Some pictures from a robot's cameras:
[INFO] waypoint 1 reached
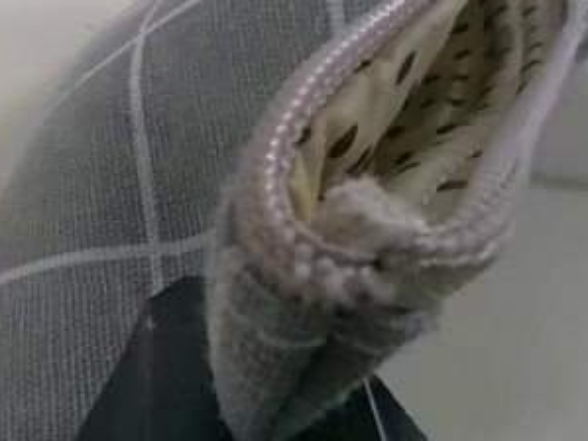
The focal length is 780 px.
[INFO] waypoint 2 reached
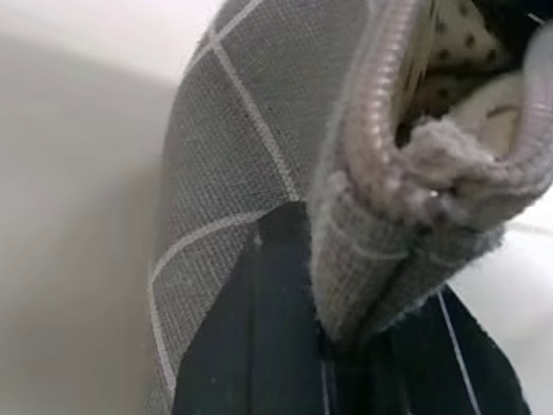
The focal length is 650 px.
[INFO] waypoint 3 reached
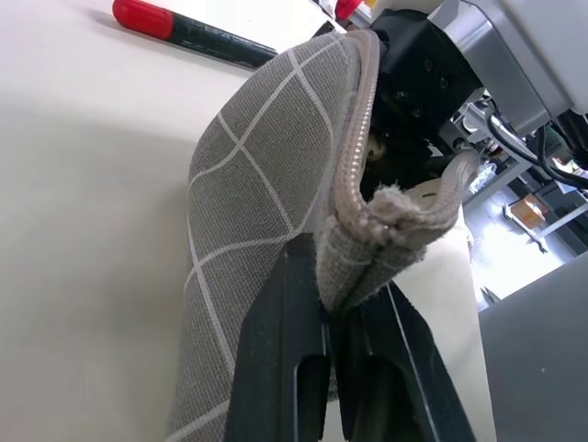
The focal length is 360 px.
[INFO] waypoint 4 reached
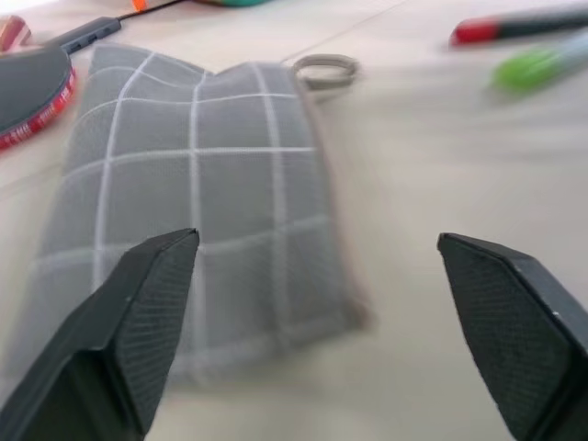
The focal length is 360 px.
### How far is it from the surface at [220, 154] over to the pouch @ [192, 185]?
roughly 0.021 m

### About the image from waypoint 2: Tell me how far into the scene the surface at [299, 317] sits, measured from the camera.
roughly 0.065 m

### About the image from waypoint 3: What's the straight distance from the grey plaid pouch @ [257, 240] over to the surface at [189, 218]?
roughly 0.040 m

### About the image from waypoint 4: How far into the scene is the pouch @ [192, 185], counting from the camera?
roughly 0.157 m

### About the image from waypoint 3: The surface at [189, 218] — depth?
roughly 0.138 m

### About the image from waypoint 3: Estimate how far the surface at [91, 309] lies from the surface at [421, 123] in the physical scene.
roughly 0.142 m

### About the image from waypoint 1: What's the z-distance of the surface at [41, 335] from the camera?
roughly 0.099 m

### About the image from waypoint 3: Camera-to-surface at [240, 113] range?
roughly 0.133 m

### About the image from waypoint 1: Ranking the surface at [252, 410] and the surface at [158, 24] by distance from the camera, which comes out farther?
the surface at [158, 24]

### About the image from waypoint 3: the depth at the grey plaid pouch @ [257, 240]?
roughly 0.110 m

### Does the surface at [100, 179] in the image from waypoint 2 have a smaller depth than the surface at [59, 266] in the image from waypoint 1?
no

